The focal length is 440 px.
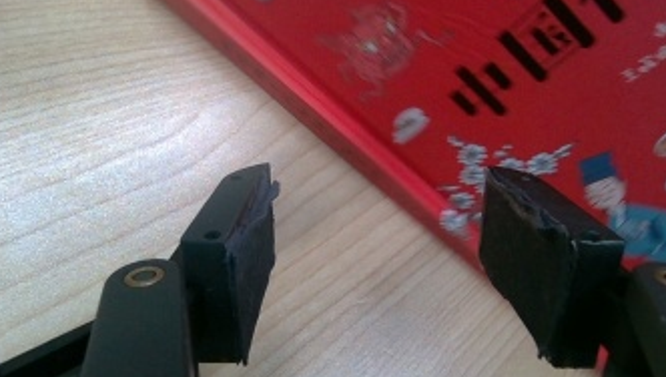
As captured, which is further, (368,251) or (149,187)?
(368,251)

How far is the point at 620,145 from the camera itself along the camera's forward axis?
0.12m

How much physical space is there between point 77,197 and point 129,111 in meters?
0.03

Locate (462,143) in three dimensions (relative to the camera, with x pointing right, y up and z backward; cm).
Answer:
(3.9, 1.4, -13.1)

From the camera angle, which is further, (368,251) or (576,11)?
(368,251)

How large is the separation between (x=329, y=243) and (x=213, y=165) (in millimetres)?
41

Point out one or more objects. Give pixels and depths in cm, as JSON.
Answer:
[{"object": "table", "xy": [91, 81], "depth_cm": 11.4}, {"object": "red book", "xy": [552, 63], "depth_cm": 11.3}]

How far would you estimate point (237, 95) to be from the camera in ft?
0.43

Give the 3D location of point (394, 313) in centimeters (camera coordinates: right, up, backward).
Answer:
(1.9, -3.9, -13.6)

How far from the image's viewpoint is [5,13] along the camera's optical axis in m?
0.11

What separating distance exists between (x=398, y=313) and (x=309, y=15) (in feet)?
0.31

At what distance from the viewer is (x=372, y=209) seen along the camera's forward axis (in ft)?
0.47

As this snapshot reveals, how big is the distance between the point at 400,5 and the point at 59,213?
10.1 centimetres

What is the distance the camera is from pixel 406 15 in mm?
118

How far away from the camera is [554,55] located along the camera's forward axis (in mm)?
112

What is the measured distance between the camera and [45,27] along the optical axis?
0.11m

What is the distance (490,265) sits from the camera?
3.74 inches

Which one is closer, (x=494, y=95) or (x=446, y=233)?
(x=494, y=95)
